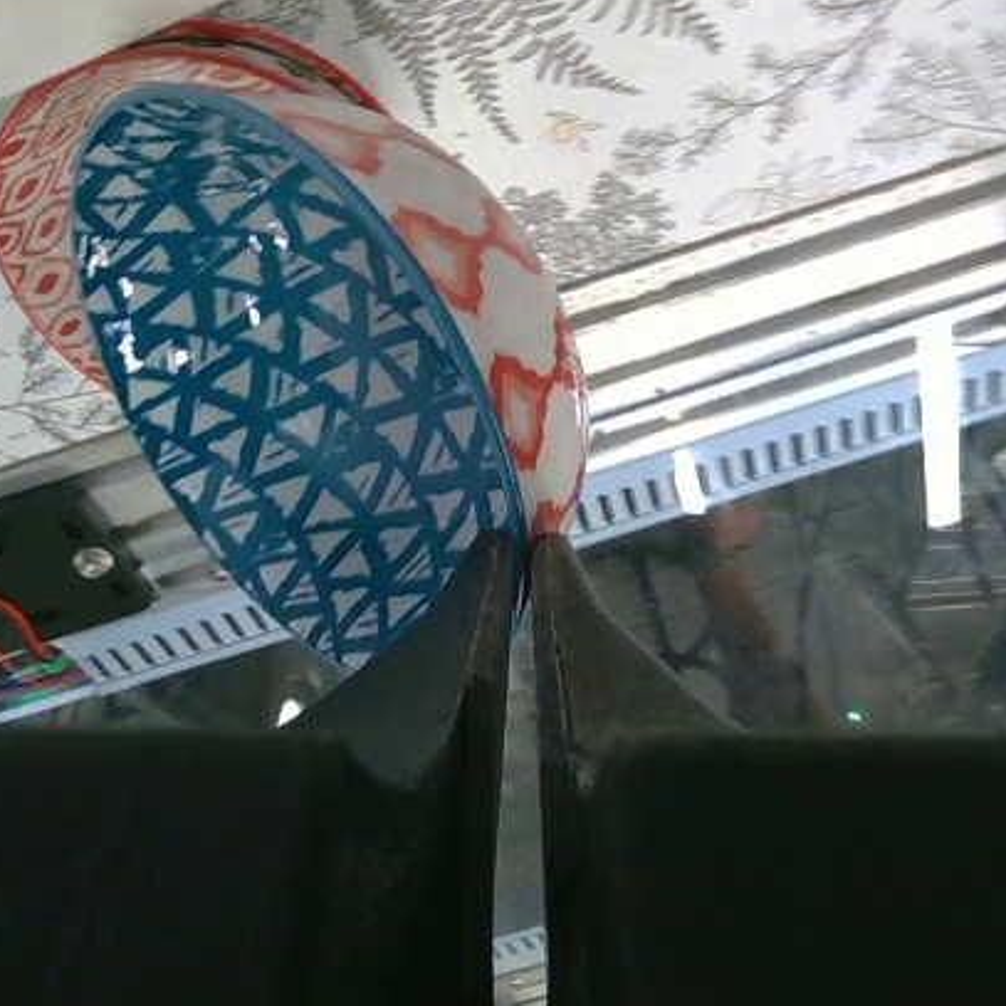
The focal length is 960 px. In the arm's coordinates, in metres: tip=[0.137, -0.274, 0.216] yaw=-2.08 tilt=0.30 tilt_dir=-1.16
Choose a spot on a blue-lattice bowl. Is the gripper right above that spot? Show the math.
Blue-lattice bowl: at (290, 386)
Going straight down, the gripper lands at: (409, 111)
Offset right in the image: about -0.037 m
Offset up in the image: about -0.009 m
Image right, in the arm's axes = (cos(yaw), sin(yaw)) = (cos(-2.08), sin(-2.08)) = (-0.487, -0.873)
Image up, in the arm's axes = (-sin(yaw), cos(yaw)) = (0.873, -0.487)
Move = offset right * image right + offset up * image up = -0.037 * (-0.487, -0.873) + (-0.009) * (0.873, -0.487) = (0.010, 0.037) m
Goal = tip + move = (0.137, -0.274) + (0.010, 0.037) = (0.147, -0.237) m
Length of the move = sqrt(0.010^2 + 0.037^2) = 0.038 m
Lined up (within 0.02 m)? 0.038 >= 0.02, so no
